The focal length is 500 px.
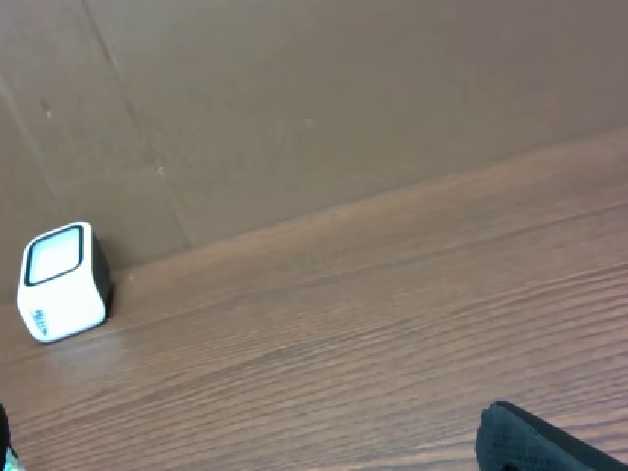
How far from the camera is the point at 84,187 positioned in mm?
606

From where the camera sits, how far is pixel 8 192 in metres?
0.60

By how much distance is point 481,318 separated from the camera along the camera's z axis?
38.8 centimetres

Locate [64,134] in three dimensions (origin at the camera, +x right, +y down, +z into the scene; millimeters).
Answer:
(-308, -126, 575)

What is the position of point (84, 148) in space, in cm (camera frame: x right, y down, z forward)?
(-28.6, -11.0, 58.5)

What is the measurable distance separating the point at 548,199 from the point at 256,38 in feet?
1.13

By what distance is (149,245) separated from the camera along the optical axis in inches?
25.51

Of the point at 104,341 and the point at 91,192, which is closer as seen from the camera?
the point at 104,341

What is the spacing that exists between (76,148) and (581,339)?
0.56m

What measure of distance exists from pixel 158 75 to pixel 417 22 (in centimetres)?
29.2

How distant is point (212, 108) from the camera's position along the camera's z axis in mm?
576

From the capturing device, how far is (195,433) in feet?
1.15

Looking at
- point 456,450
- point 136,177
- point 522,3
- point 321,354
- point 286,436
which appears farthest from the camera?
point 136,177

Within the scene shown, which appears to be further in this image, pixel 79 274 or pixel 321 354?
pixel 79 274

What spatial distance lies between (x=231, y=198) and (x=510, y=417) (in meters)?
0.56

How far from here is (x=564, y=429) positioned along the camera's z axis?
29.2 cm

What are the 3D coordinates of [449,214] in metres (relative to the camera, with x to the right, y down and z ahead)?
(0.139, -0.021, 0.542)

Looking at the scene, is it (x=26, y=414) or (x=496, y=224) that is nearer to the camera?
(x=26, y=414)

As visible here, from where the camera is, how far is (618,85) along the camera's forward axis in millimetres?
596

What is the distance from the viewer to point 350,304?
44.5 centimetres

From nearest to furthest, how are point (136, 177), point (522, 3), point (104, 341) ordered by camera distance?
point (104, 341) → point (522, 3) → point (136, 177)

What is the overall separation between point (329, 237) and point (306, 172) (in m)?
0.10

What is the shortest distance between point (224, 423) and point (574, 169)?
17.43 inches
